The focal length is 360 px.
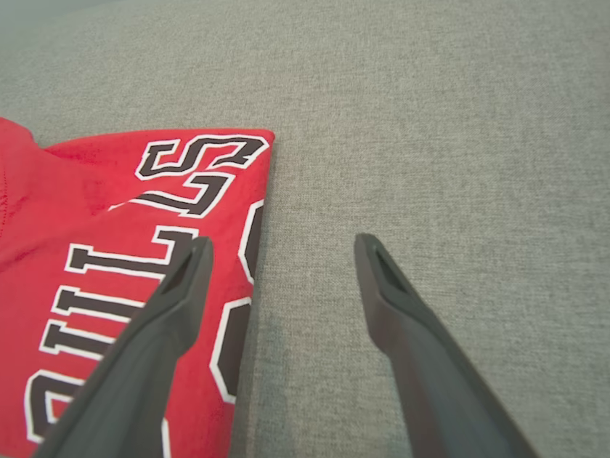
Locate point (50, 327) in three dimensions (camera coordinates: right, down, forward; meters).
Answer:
(-0.107, 0.042, 0.141)

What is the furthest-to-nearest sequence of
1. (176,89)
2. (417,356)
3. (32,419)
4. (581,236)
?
1. (176,89)
2. (581,236)
3. (32,419)
4. (417,356)

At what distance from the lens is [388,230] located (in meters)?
0.164

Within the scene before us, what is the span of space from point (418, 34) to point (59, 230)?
0.228 meters

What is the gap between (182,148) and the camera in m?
0.180

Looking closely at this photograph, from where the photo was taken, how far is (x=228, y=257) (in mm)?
149

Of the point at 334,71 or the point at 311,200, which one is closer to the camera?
the point at 311,200

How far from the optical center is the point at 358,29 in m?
0.228

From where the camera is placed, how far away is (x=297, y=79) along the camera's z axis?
0.704 feet

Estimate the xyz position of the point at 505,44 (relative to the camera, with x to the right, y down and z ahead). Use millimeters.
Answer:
(111, -102, 203)

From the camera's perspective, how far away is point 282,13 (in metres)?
0.256

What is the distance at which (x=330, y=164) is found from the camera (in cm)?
18.3

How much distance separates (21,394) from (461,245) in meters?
0.190

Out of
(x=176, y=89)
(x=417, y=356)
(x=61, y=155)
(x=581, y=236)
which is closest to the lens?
(x=417, y=356)

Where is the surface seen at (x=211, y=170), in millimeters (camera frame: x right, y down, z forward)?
(-45, -28, 169)

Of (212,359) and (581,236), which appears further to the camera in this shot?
(581,236)

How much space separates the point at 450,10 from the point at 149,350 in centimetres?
25.4

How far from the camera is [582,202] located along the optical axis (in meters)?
0.157

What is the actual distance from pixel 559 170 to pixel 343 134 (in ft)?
0.319

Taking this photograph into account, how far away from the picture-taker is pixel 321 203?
17.4cm

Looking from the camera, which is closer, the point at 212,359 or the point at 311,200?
the point at 212,359

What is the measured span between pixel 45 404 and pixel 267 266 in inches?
4.08

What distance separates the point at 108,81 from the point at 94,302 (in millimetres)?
190
